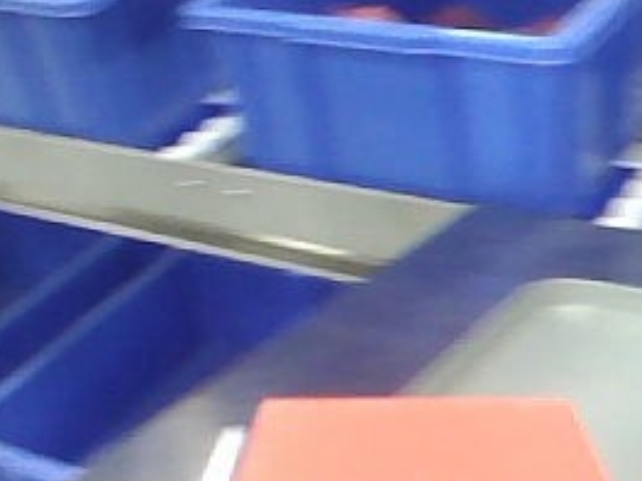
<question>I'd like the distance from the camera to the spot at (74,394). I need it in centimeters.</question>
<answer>Approximately 160 centimetres.</answer>
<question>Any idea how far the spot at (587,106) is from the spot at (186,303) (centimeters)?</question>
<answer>Approximately 93 centimetres.</answer>
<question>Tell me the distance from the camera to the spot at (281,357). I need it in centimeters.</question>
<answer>Approximately 73 centimetres.</answer>
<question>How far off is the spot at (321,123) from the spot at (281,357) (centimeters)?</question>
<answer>Approximately 33 centimetres.</answer>
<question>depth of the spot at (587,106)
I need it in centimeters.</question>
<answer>Approximately 94 centimetres.</answer>
